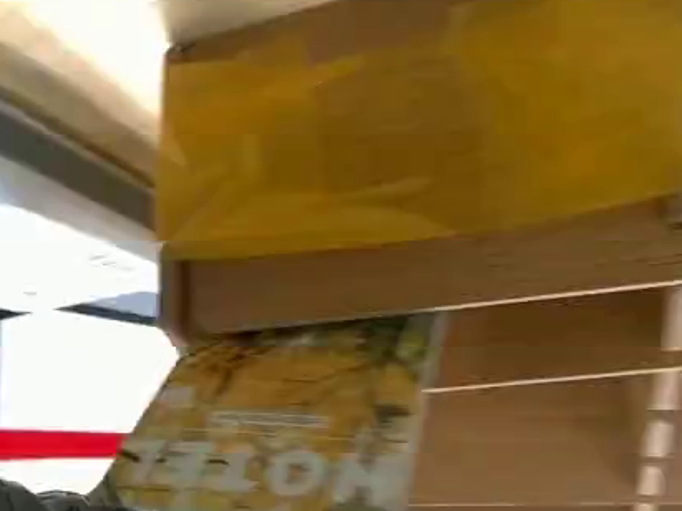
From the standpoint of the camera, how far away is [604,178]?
0.139 m

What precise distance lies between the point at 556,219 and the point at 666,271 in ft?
0.066

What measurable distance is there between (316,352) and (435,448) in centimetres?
9.9

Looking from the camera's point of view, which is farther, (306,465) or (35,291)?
(35,291)

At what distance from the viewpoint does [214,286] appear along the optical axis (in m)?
0.154

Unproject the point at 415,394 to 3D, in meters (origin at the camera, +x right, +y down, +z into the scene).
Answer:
(0.013, 0.024, 0.127)

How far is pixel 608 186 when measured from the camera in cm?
13.8

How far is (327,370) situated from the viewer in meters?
0.137

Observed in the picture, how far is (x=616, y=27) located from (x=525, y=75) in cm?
1.8

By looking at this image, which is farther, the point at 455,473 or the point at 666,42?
the point at 455,473

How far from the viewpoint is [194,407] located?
135 millimetres

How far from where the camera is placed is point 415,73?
0.503ft

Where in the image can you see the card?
(287,423)

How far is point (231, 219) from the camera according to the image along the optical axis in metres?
0.153

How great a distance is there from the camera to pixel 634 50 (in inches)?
5.66

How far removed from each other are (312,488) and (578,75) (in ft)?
0.301

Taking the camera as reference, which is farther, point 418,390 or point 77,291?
point 77,291

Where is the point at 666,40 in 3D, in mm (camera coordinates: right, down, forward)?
(58, -39, 143)
